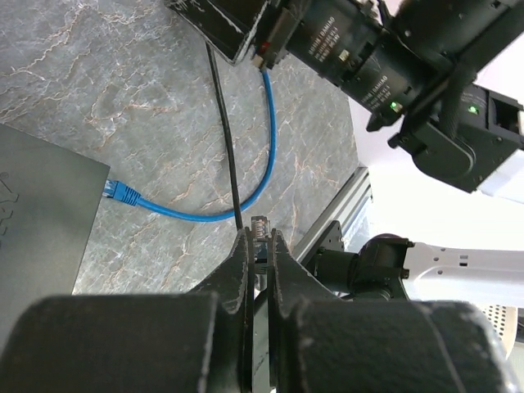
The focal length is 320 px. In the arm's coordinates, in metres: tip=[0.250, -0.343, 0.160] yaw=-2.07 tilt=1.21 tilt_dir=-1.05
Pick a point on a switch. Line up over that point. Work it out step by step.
Switch: at (41, 221)
Spot straight below the gripper: (101, 228)
Error right in the image ~ -0.048 m
Error up in the image ~ 0.007 m
Image right, in the arm's axes = (cos(yaw), sin(yaw)) = (cos(-2.07), sin(-2.07)) = (-0.479, -0.878)
Image up, in the arm's axes = (-sin(yaw), cos(yaw)) = (0.878, -0.479)
Move = error right * image right + error up * image up = -0.048 * (-0.479, -0.878) + 0.007 * (0.878, -0.479) = (0.029, 0.039) m
Target = tip + move = (0.250, -0.343) + (0.029, 0.039) = (0.279, -0.304) m
Distance to move = sqrt(0.029**2 + 0.039**2) = 0.049 m
Already lined up (within 0.02 m)? 0.049 >= 0.02, so no
